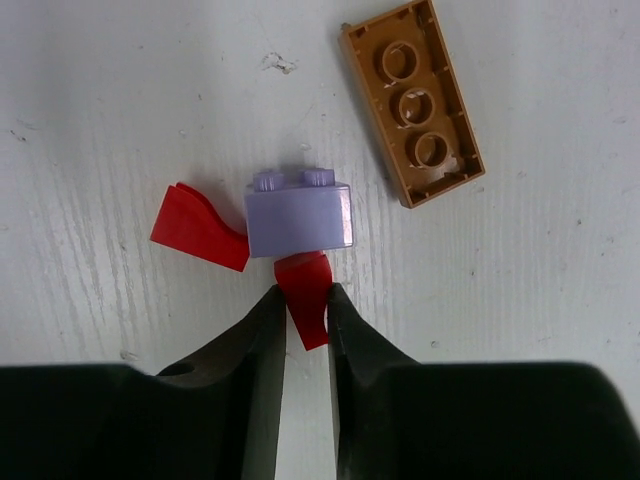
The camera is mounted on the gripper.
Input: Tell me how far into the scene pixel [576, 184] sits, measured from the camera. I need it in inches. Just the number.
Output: 6.5
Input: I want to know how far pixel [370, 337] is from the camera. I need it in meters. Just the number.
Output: 0.093
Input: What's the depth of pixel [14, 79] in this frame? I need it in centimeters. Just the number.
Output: 12.3
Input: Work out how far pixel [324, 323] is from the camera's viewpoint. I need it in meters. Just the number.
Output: 0.142
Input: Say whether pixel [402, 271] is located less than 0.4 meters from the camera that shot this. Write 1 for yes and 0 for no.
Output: 1
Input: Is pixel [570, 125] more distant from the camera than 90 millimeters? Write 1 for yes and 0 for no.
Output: 1
